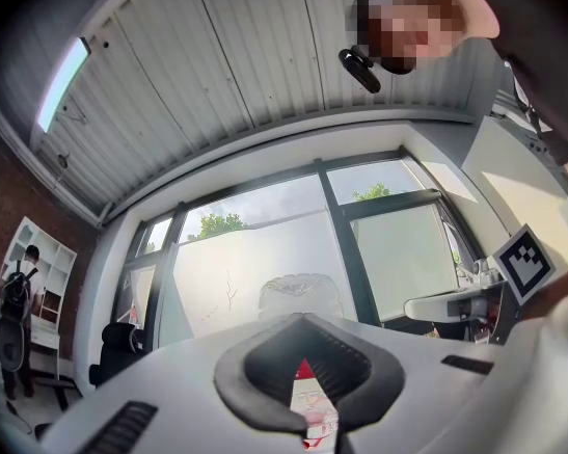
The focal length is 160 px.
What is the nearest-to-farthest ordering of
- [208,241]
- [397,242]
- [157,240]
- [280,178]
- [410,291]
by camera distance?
[410,291] < [397,242] < [208,241] < [280,178] < [157,240]

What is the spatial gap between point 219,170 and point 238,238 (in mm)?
745

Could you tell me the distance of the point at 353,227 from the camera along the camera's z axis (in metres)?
1.032

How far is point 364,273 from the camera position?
31.64 inches

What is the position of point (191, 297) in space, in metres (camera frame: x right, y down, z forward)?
(-0.763, 0.559, 1.125)

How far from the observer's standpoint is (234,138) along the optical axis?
1451 millimetres

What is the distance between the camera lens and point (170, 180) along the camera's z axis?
163.9cm

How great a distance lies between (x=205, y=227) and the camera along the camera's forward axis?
5.053 feet

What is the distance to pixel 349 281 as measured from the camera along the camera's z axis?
0.789m

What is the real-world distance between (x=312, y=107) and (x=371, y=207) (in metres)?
1.132

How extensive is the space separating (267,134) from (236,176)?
0.520m

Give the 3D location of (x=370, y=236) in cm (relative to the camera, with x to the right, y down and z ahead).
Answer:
(57.7, 5.8, 96.0)

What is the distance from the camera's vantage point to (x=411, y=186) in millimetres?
1128

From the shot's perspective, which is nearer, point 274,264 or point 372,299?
point 372,299

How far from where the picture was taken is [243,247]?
1.237 meters

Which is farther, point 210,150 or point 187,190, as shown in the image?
point 187,190

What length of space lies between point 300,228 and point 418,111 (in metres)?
1.710
